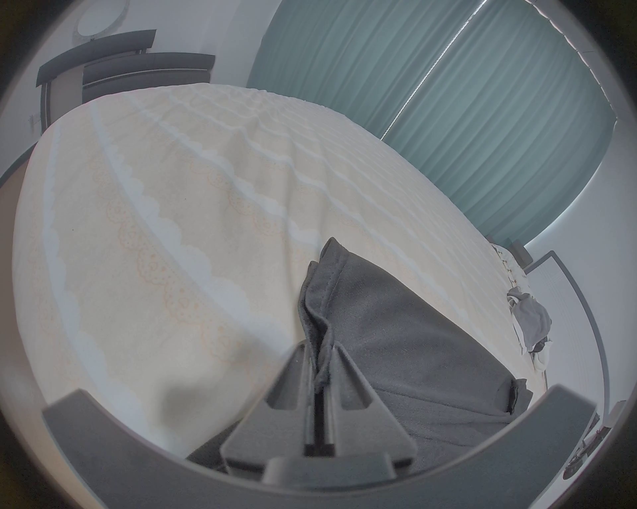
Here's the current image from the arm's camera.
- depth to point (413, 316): 129 mm.
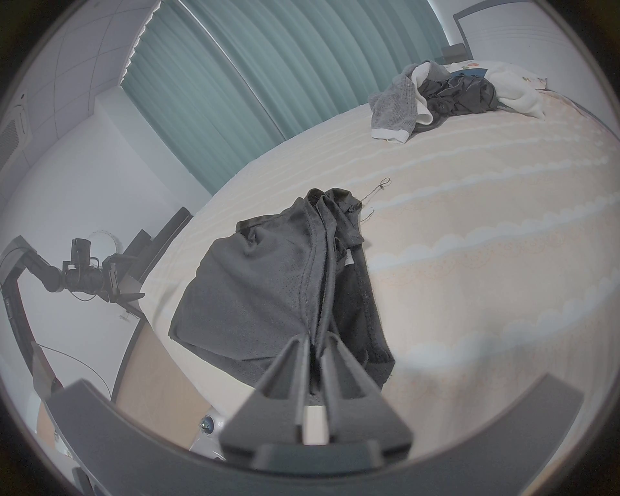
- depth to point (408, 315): 95 mm.
